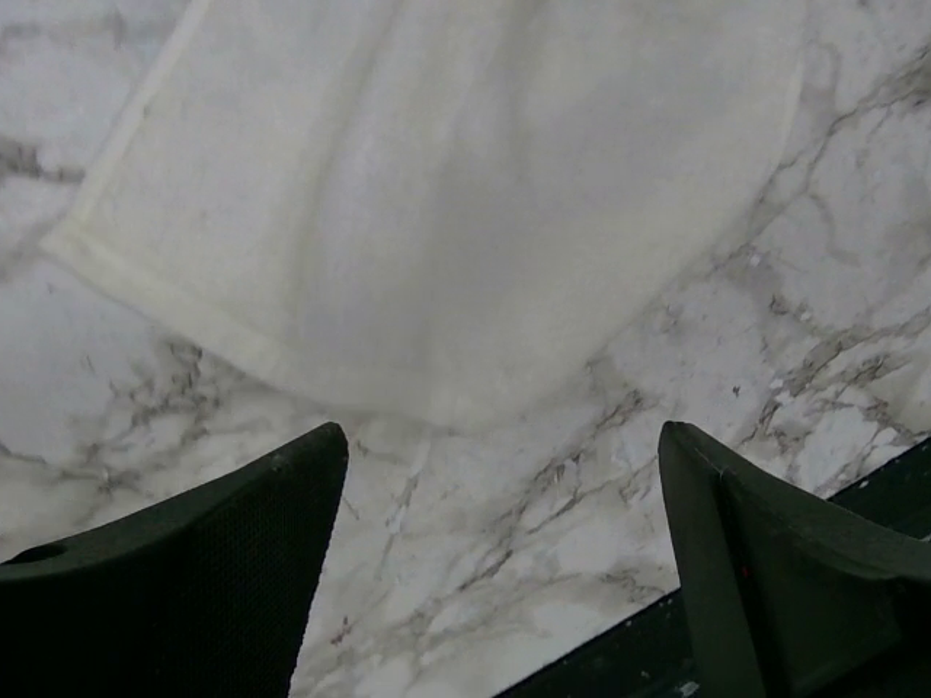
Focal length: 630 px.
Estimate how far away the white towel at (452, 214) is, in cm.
25.5
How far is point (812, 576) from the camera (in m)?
0.072
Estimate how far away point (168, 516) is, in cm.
8.9
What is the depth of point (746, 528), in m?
0.093
